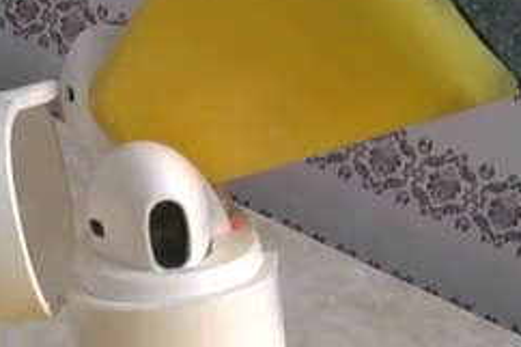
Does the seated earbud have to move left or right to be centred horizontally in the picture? right
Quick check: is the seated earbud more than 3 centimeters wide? no
